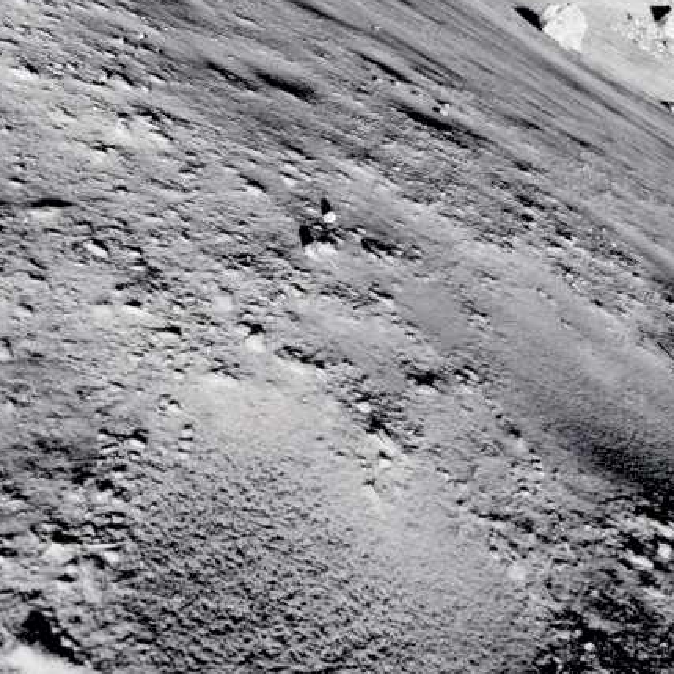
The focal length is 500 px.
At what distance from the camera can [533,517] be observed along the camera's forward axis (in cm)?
128

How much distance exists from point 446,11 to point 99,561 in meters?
15.4

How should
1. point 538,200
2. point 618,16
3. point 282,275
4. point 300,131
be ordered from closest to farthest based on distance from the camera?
point 282,275 < point 300,131 < point 538,200 < point 618,16

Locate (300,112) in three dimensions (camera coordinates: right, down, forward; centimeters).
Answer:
(-20, -116, 266)

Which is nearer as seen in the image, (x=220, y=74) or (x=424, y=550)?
(x=424, y=550)

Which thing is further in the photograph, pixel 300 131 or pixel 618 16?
pixel 618 16

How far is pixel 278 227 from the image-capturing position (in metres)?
1.71

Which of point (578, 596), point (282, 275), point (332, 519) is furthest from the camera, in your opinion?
point (282, 275)

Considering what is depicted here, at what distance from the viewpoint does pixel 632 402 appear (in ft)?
6.62

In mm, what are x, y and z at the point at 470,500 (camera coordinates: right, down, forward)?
(313, 394, 1226)

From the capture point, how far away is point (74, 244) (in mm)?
1241

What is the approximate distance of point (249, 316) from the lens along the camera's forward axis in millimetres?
1336

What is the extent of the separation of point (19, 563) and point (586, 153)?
7.14 metres

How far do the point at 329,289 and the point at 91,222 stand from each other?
27.9 inches

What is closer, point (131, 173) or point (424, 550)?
point (424, 550)

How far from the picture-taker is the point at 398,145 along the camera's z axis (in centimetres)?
303

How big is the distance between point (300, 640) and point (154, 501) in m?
0.35

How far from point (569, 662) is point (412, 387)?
0.69 meters

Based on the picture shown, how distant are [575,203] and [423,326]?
118 inches

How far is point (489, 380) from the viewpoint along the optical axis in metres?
1.63

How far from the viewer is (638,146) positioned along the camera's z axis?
11.2 m

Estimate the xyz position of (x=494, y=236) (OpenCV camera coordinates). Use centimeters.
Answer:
(78, -50, 266)

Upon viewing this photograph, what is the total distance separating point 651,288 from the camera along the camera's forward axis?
3342 mm
